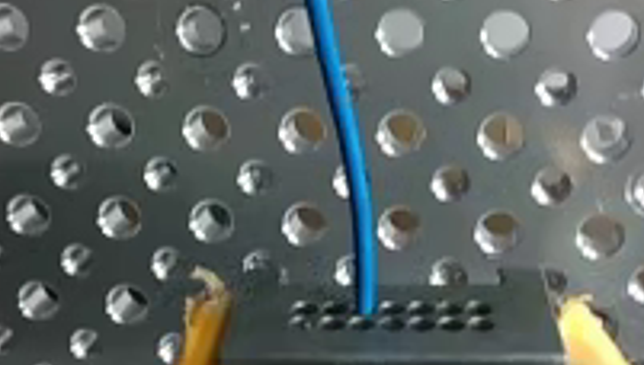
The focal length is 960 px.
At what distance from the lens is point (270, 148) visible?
0.197 meters

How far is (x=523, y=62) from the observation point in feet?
0.603

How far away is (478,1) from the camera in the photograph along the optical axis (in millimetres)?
182

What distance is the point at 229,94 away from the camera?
0.196 metres

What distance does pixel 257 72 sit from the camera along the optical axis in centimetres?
19.6

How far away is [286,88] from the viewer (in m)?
0.193

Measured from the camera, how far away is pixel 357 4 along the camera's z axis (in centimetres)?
18.6

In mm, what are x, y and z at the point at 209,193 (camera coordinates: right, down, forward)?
(-23, 2, 202)

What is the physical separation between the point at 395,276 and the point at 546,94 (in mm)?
49

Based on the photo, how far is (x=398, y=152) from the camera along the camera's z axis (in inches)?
7.61

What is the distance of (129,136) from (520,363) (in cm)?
11.4

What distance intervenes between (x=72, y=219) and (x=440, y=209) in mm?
79

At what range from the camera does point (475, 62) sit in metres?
0.185

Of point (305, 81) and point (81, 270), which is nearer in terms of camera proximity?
point (305, 81)

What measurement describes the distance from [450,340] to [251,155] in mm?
86

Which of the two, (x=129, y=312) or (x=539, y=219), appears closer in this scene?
(x=539, y=219)

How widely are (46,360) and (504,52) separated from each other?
0.402ft

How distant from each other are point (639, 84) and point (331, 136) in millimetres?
60

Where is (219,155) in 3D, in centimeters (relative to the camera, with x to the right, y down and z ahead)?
(-2.1, -0.6, 20.0)

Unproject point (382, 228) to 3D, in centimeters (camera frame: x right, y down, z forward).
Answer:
(1.3, 1.0, 19.8)

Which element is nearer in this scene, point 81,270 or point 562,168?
point 562,168
